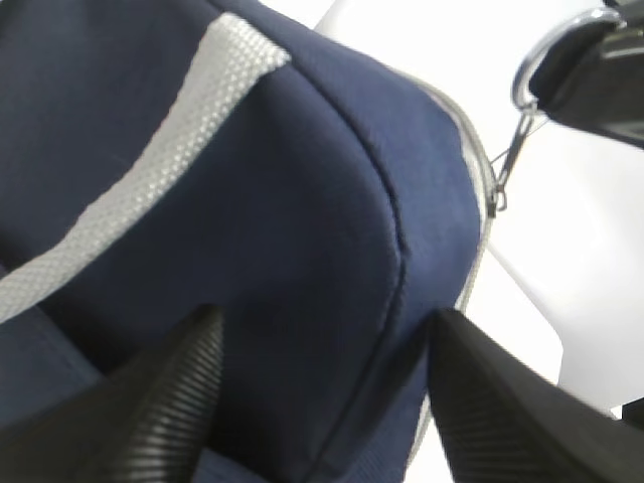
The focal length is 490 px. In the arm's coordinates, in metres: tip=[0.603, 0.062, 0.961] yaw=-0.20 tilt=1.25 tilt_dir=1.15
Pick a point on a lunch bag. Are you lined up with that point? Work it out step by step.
Lunch bag: at (303, 200)
Where the gripper would land if lowered vertically: (331, 355)
Error right in the image: about -0.025 m
Error up in the image: about 0.018 m
Image right, in the arm's axes = (cos(yaw), sin(yaw)) = (cos(-0.20), sin(-0.20)) = (0.980, -0.199)
Image up, in the arm's axes = (-sin(yaw), cos(yaw)) = (0.199, 0.980)
Move = error right * image right + error up * image up = -0.025 * (0.980, -0.199) + 0.018 * (0.199, 0.980) = (-0.021, 0.023) m
Target = tip + move = (0.603, 0.062) + (-0.021, 0.023) = (0.582, 0.085) m
Length of the move = sqrt((-0.021)^2 + 0.023^2) = 0.031 m
Lined up (within 0.02 m)? 0.031 >= 0.02, so no
